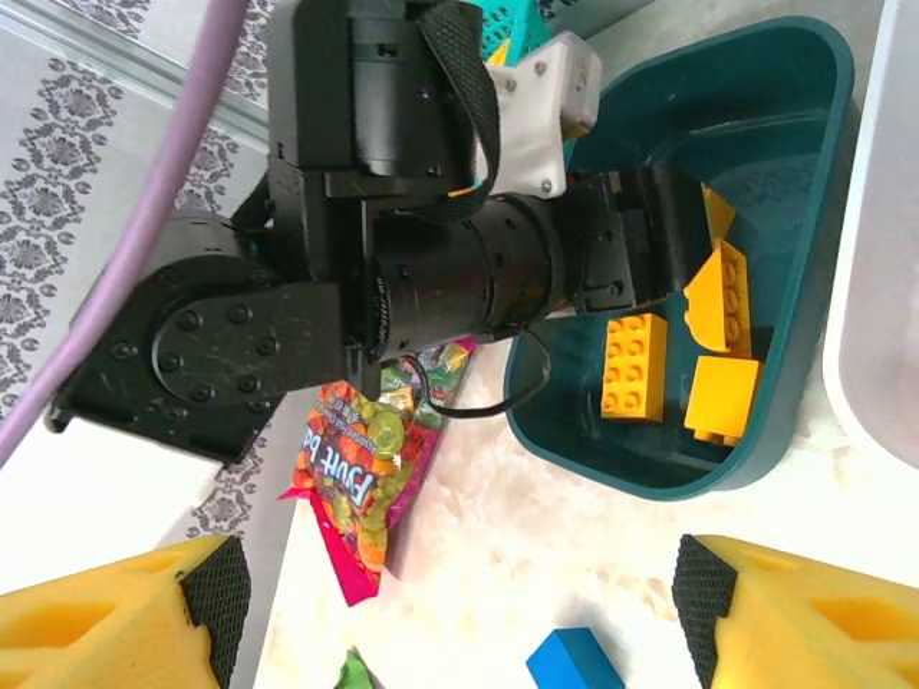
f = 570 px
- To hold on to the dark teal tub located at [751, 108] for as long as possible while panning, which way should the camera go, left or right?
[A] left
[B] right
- [B] right
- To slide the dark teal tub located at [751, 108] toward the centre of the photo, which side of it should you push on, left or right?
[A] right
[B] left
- [A] right
